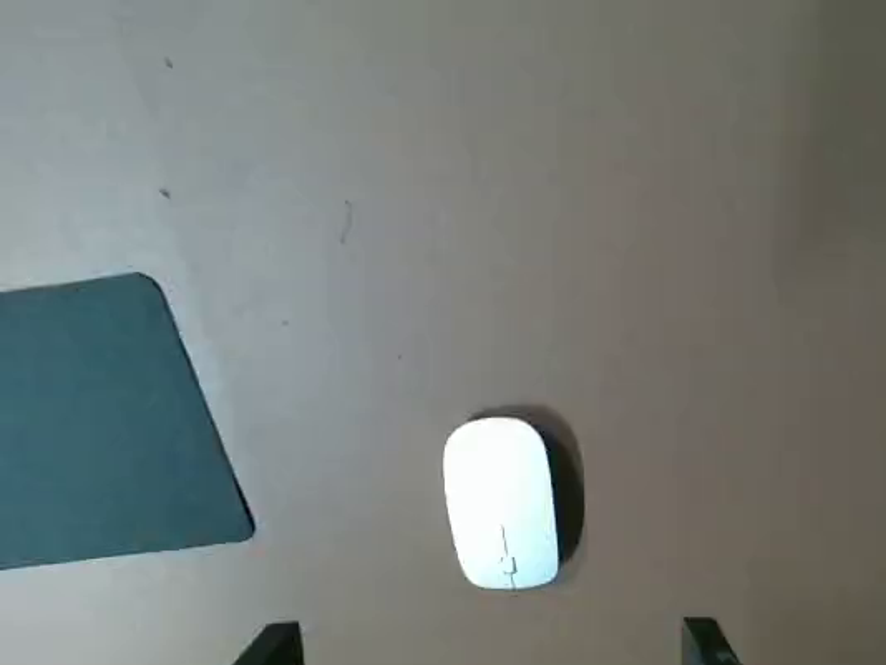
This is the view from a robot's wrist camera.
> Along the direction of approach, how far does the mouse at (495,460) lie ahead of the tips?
18.8 cm.
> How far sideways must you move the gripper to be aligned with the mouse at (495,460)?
Left 1.2 cm.
